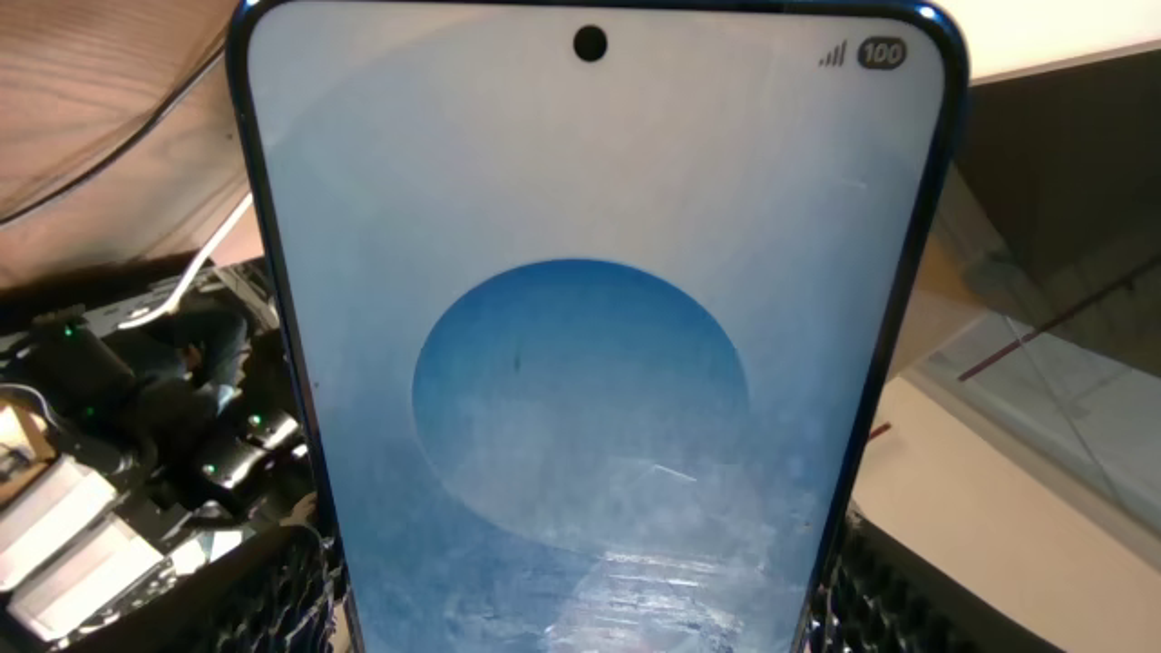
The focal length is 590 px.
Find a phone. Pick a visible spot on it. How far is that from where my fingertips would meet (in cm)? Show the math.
Where the fingertips would meet: pixel (578, 536), depth ≈ 9.5 cm
Phone: pixel (594, 193), depth ≈ 6.8 cm
Ahead = object depth − fingertip depth = 6.8 − 9.5 = -2.7 cm
Right of the fingertips ≈ 0.2 cm
Down from the fingertips ≈ -4.9 cm
Distance = √(ahead² + right² + down²) = √((-2.7)² + 0.2² + (-4.9)²) = 5.6 cm
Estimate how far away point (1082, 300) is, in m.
0.86
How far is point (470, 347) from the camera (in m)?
0.08
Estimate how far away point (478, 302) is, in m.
0.07
